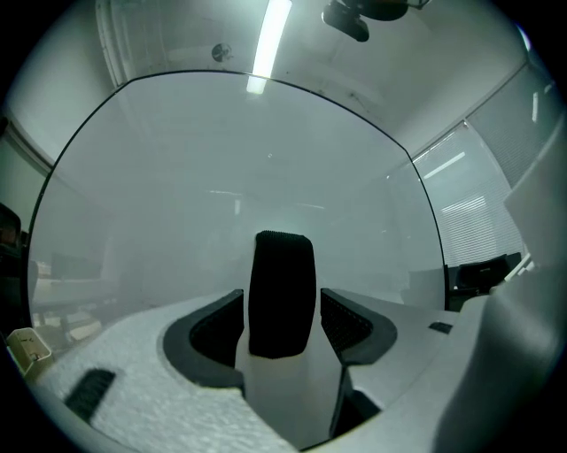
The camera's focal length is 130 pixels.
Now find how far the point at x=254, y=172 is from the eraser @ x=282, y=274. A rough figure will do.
12 cm

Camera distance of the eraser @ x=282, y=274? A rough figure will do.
11 cm

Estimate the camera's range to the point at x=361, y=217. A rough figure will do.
19 cm

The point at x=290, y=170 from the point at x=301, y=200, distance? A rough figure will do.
5 cm

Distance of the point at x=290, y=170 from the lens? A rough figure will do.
17 cm

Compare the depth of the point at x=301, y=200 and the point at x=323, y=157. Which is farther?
The point at x=323, y=157

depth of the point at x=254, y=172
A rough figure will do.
15 cm

